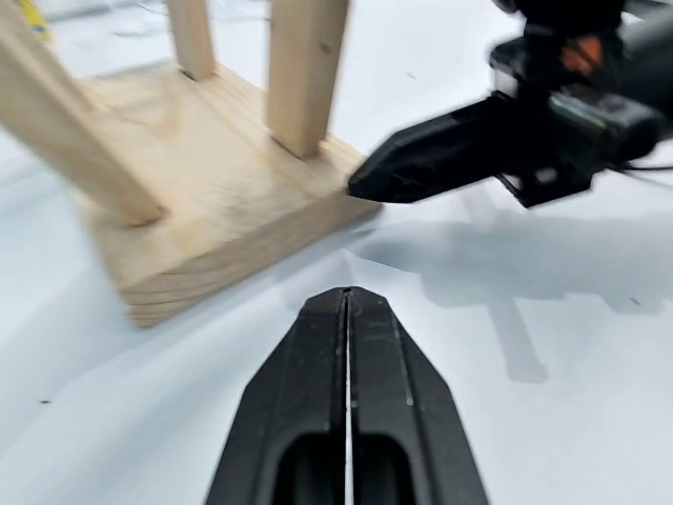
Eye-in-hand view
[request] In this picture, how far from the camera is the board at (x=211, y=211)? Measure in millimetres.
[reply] 148 millimetres, roughly.
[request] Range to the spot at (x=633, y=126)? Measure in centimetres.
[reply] I'd estimate 9.8 centimetres.
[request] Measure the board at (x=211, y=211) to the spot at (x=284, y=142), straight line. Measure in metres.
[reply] Straight line: 0.065 metres.
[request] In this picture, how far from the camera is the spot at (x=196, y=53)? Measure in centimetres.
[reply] It's 23.4 centimetres away.
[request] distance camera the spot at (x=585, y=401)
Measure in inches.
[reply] Depth: 4.5 inches.
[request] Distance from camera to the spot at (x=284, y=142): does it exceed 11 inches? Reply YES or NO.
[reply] NO.
